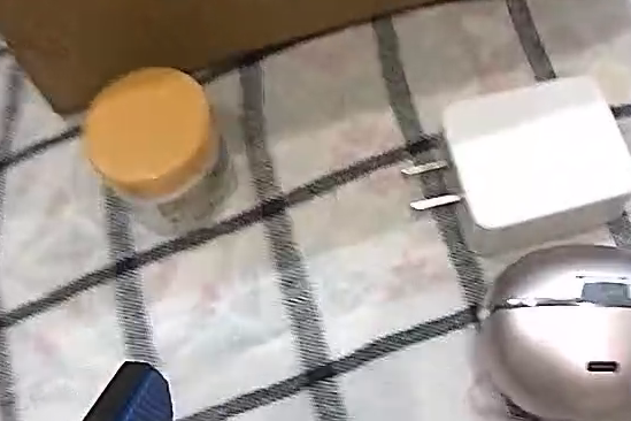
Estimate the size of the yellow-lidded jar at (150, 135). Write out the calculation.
Actual span ~ 5.0 cm
Edge pixels: (128, 73), (183, 228)
Apparent span = sqrt((183 - 128)**2 + (228 - 73)**2) = 164 px
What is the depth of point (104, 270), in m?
0.216
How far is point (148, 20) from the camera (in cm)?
21.3
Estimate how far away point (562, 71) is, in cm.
24.9
